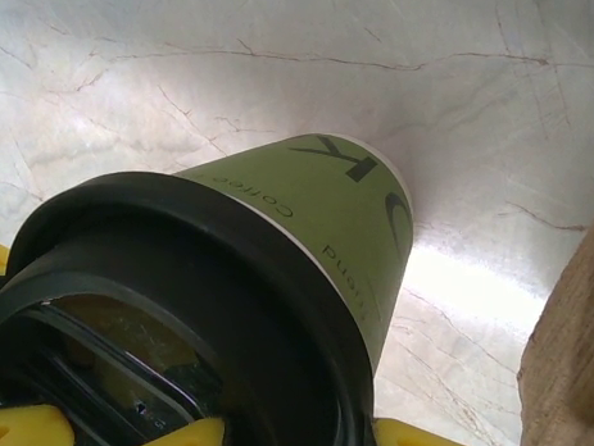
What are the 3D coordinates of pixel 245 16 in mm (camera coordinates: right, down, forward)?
(-18, -73, 182)

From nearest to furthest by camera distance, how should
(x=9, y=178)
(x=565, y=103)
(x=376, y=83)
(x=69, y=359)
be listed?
(x=69, y=359) < (x=565, y=103) < (x=376, y=83) < (x=9, y=178)

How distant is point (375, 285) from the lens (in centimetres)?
11.7

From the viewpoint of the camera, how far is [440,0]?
156mm

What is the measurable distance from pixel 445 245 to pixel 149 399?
0.395 ft

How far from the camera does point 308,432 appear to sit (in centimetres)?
9.1

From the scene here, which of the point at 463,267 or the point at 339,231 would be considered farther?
the point at 463,267

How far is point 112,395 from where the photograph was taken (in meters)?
0.11

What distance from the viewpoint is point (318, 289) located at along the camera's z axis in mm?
93

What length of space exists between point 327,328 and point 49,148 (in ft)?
0.68

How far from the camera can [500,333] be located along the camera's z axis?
0.617 ft

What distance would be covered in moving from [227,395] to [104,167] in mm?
178

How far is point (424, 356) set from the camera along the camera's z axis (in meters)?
0.20

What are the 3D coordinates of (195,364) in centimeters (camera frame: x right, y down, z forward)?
(-1.8, 2.6, 9.0)

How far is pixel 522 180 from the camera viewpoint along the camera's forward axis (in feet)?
0.54

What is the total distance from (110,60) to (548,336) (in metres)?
0.19

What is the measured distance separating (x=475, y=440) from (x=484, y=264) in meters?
0.08

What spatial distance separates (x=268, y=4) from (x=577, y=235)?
12.9 cm

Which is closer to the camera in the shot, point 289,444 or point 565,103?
point 289,444

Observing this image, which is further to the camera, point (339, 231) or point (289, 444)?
point (339, 231)

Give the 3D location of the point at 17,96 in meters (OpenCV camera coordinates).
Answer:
(-0.133, -0.060, 0.241)

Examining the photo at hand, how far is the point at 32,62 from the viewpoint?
229mm

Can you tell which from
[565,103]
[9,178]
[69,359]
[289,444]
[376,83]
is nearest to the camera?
[289,444]
